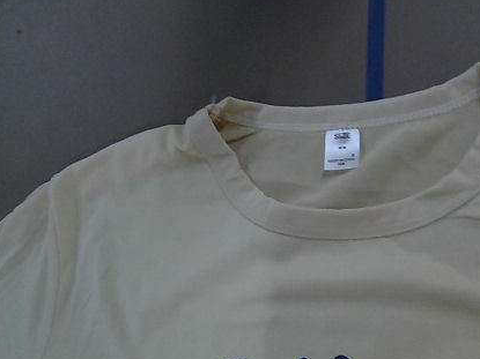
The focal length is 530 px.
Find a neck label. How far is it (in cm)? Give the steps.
Location: (342, 147)
Edges: (342, 128), (342, 170)
Size in pixels = 170 - 128 = 42 px
Physical size ≈ 2.6 cm
Depth = focal length × physical size / size in pixels = 530 × 2.6 / 42 = 32.8 cm
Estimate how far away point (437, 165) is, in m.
0.299
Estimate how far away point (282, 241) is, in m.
0.317
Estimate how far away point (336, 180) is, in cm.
31.5
